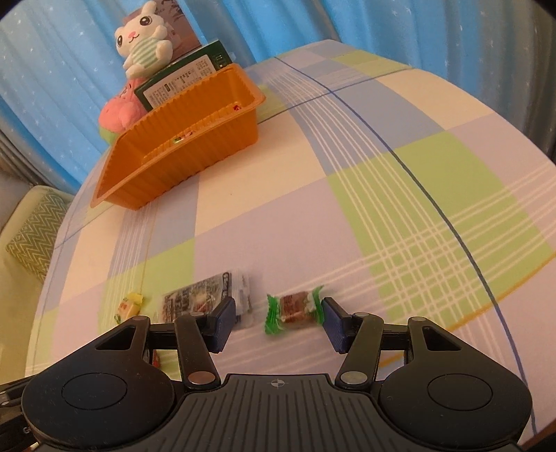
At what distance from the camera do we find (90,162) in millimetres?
1032

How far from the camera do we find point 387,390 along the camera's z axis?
5.0cm

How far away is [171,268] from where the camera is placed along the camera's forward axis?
246 mm

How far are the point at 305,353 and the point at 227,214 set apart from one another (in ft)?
0.52

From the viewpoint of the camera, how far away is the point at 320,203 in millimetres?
223

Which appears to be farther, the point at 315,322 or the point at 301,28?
the point at 301,28

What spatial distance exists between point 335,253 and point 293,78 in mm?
385

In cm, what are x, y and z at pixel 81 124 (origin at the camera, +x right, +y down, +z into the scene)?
(-88.4, -52.2, 83.6)

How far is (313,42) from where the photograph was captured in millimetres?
610

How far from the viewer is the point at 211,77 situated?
1.233 feet

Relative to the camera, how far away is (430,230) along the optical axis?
16.9 cm

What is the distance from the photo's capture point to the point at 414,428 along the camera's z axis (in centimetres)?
3.7

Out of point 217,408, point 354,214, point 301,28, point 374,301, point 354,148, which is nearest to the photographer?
point 217,408

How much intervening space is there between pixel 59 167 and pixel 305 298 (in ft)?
5.05

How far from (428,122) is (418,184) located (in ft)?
0.34

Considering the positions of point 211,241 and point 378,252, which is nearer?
point 378,252

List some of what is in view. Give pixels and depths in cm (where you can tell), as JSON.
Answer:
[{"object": "clear packet", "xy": [205, 300]}, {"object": "green-wrapped brown candy", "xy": [294, 307], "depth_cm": 16.1}, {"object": "white rabbit plush", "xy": [142, 38], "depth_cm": 35.1}]

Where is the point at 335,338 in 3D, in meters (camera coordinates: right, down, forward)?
(0.025, 0.041, 0.104)
